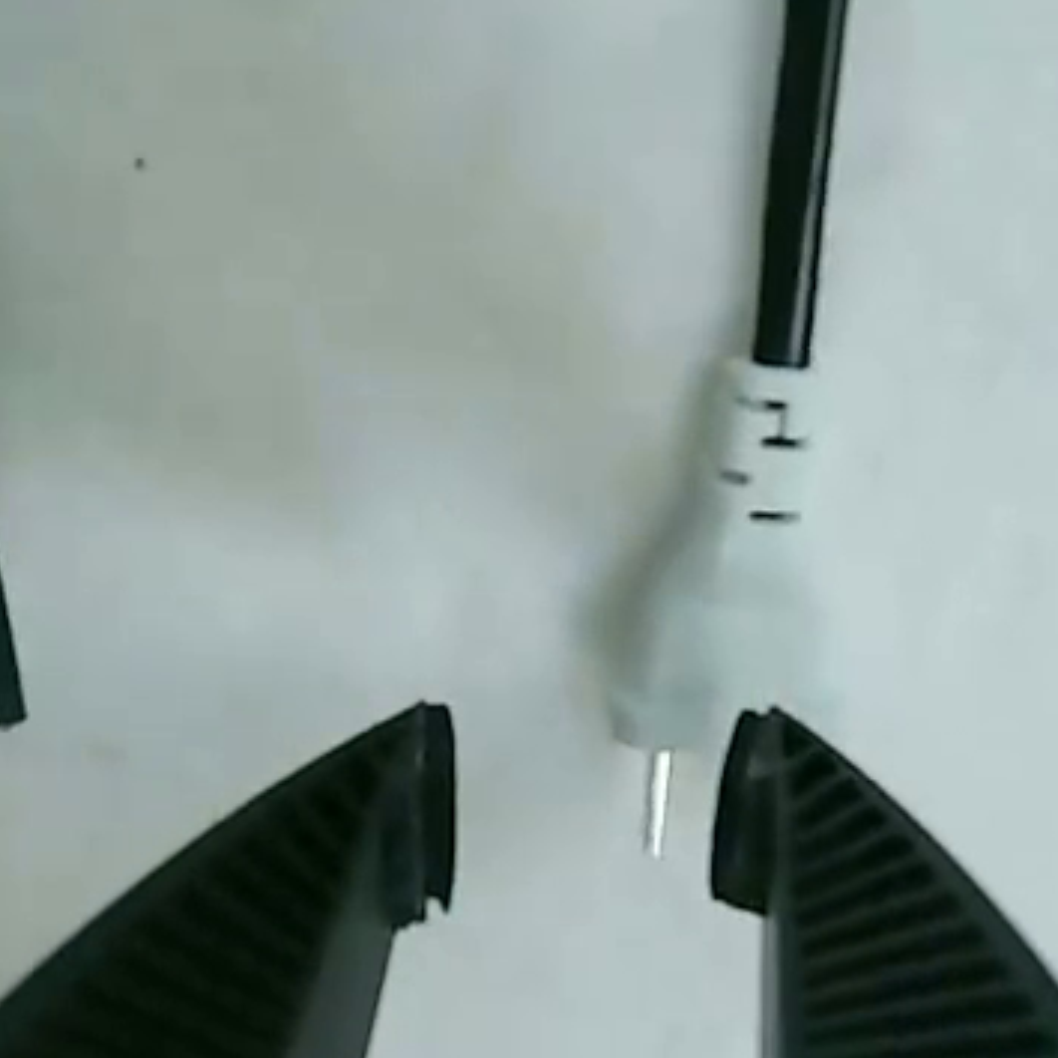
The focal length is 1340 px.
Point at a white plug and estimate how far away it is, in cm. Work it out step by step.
Position in the image: (712, 641)
Endpoints: (643, 577), (807, 641)
Apparent size = sqrt((807 - 643)^2 + (641 - 577)^2) = 176 px
True size ≈ 1.9 cm
Distance = focal length * true size / apparent size = 1340 * 1.9 / 176 = 14.5 cm
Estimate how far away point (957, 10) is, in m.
0.111
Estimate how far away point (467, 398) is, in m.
0.131
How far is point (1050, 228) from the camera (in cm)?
11.9
